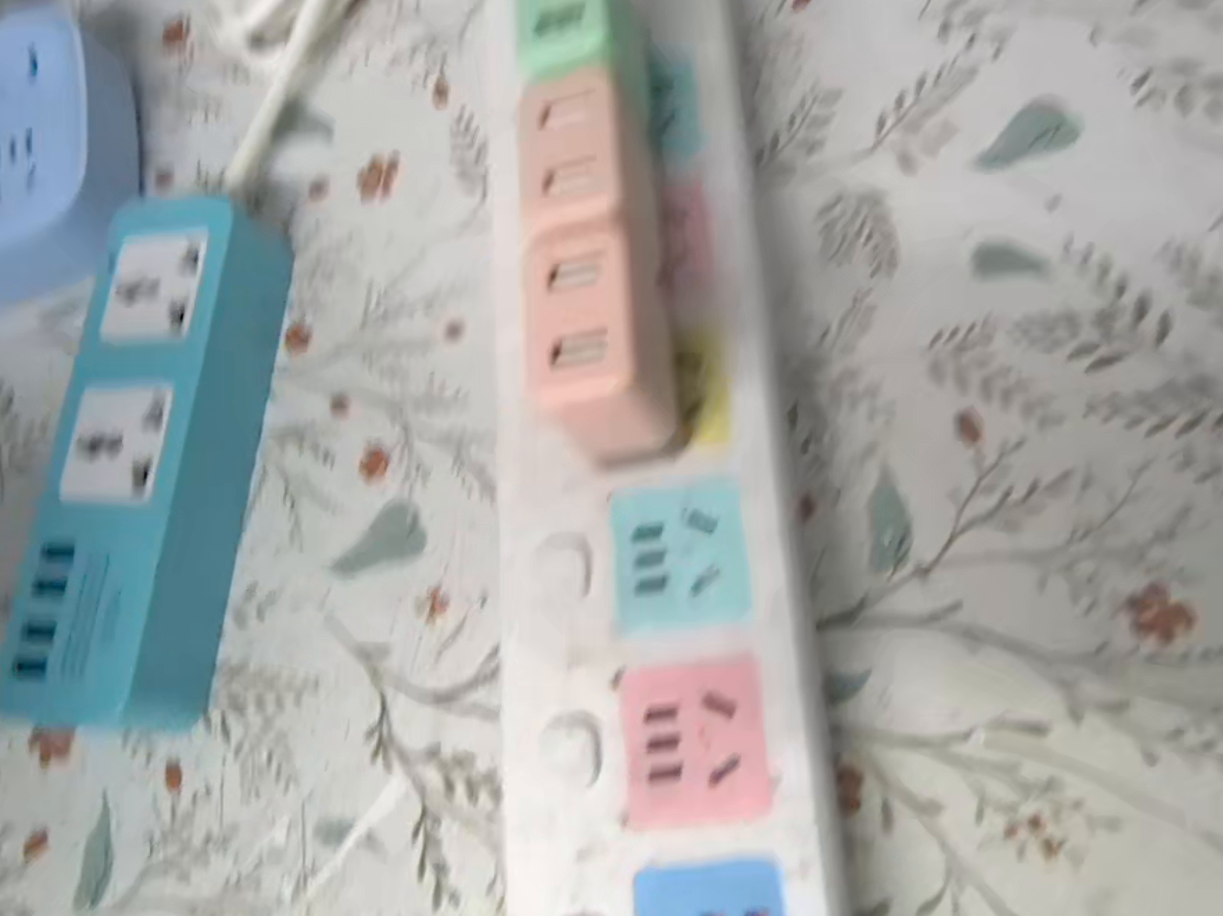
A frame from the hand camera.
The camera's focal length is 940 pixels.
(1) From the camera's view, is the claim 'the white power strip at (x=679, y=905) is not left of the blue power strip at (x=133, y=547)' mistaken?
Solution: no
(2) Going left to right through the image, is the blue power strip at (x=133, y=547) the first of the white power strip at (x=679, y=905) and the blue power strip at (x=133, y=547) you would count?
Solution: yes
